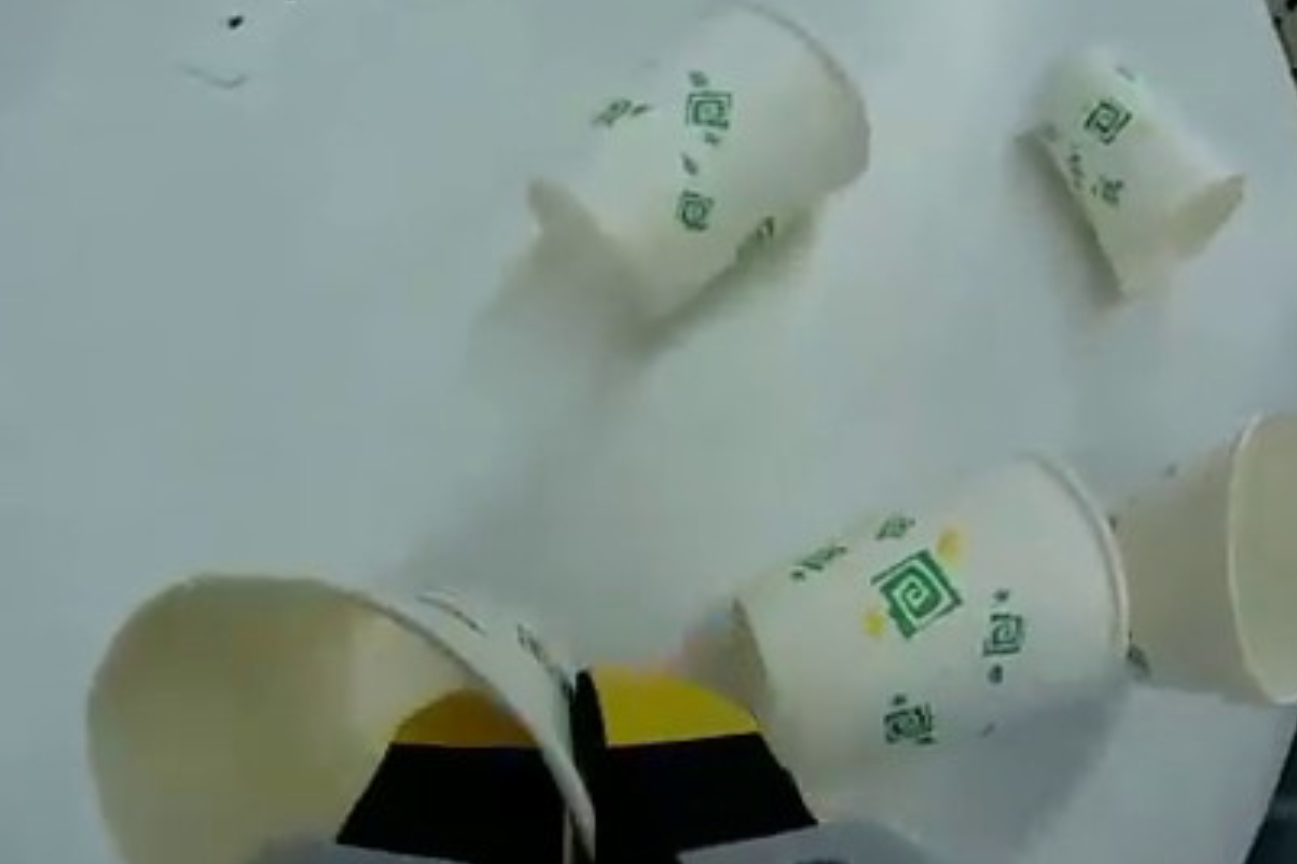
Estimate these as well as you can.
Judging by the image, how wide do you think the cup @ [742, 134] is?
A: 0.101 meters B: 0.056 meters

B: 0.056 meters

Say the depth of the cup @ [742, 134].
A: 0.167 meters B: 0.051 meters C: 0.092 meters

A: 0.167 meters

